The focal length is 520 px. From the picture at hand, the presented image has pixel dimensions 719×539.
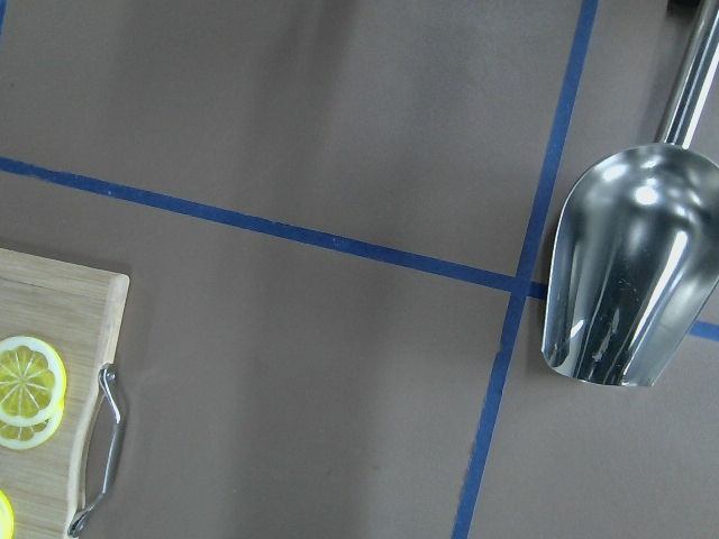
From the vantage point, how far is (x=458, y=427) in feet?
1.122

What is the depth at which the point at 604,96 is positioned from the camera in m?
0.337

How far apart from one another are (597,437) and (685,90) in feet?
0.717

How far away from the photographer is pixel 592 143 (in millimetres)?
338

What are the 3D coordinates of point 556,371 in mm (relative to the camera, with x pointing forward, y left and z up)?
(328, -123, -65)

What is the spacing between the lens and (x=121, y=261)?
14.30 inches

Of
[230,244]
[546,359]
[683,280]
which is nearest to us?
[683,280]

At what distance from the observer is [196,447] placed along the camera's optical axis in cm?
35.7

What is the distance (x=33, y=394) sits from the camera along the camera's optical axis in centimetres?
34.3

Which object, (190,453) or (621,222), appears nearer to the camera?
(621,222)

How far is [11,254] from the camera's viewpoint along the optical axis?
1.169ft

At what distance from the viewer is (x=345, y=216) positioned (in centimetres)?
35.0

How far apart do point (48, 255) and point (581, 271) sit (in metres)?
0.358

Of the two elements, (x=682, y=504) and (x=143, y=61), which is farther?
(x=143, y=61)

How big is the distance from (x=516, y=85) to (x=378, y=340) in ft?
0.629

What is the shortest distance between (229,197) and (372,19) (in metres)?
0.154

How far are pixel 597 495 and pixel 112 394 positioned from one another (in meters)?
0.328

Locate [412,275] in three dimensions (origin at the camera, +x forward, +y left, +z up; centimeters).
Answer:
(34.6, -3.5, -0.5)

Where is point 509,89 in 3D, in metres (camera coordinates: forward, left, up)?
(0.342, -0.098, 0.118)

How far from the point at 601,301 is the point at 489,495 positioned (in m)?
0.145

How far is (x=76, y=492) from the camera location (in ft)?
1.150

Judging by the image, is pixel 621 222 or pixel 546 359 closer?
pixel 621 222

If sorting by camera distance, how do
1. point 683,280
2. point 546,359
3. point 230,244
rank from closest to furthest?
point 683,280 → point 546,359 → point 230,244
